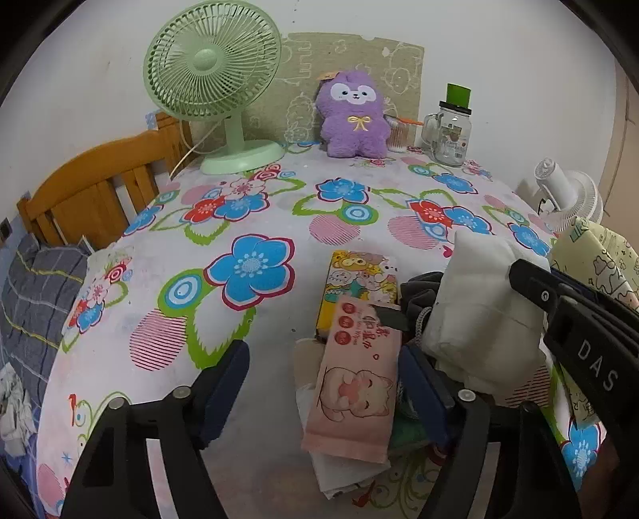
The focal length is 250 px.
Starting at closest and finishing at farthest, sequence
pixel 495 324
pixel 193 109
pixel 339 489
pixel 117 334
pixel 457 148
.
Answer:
pixel 339 489 → pixel 495 324 → pixel 117 334 → pixel 193 109 → pixel 457 148

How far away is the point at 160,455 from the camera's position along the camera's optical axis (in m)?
0.10

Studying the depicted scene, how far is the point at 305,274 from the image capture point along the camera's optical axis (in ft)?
0.69

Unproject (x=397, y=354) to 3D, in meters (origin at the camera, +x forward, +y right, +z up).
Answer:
(0.124, 0.040, -0.040)

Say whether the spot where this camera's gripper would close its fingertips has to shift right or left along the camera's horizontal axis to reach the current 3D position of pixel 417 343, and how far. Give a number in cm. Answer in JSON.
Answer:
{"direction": "right", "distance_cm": 5.5}

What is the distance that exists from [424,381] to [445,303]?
6.5 centimetres

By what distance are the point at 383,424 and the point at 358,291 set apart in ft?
0.29

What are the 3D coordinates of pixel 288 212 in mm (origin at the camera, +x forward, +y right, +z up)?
(282, -39, 79)

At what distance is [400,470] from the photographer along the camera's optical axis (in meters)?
0.10

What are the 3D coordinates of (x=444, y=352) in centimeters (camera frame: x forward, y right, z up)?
(11.9, 6.7, -4.0)

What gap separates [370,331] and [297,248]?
0.13 metres

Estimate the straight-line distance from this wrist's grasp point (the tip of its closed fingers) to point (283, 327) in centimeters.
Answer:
5.0

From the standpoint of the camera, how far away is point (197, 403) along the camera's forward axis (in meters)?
0.07

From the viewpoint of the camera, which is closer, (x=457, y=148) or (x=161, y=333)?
(x=161, y=333)

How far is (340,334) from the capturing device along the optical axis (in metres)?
0.13

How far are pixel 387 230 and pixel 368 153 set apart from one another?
0.26m

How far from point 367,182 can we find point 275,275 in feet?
0.74

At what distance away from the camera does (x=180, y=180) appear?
0.39m

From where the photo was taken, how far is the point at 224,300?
19.0 cm

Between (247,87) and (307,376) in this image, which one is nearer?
(307,376)

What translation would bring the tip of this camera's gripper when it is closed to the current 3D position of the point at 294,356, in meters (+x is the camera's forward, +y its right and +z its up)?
(0.012, -0.016, -0.012)

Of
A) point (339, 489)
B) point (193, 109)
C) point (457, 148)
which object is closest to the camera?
point (339, 489)

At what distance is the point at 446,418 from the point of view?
0.06 meters

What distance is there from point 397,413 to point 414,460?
0.04 meters

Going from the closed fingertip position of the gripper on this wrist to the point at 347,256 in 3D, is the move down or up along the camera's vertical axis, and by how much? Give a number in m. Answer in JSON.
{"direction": "up", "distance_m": 0.053}

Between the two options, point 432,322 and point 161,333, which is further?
point 161,333

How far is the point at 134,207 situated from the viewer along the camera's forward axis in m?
0.55
